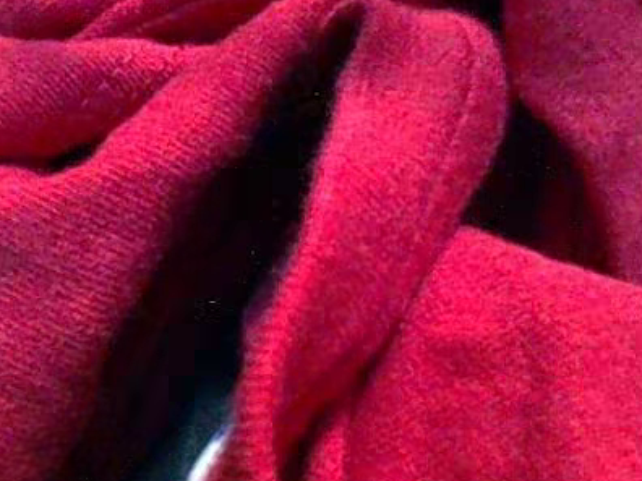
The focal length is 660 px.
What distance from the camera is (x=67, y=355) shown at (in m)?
0.054

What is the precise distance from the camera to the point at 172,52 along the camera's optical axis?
6.5 centimetres

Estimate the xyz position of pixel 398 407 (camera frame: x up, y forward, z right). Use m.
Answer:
(-0.015, 0.059, 0.007)

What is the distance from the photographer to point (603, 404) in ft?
0.182

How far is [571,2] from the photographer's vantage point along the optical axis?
0.068m

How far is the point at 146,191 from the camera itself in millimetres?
56

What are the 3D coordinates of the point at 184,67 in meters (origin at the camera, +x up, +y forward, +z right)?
(0.016, 0.063, -0.013)

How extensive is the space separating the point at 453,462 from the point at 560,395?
11mm

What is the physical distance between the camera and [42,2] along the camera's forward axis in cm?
7.9

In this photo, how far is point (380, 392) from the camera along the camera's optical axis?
5.9 cm

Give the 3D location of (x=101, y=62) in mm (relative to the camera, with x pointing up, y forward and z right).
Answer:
(17, 65, -22)

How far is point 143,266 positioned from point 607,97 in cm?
4.9

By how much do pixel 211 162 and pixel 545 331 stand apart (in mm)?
33

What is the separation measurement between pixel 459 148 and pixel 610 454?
0.095ft

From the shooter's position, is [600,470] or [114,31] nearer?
[600,470]

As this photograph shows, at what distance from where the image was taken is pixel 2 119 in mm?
62

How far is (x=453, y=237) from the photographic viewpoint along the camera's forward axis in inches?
2.52

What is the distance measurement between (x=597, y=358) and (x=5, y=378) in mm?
51

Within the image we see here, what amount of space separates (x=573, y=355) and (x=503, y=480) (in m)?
0.012
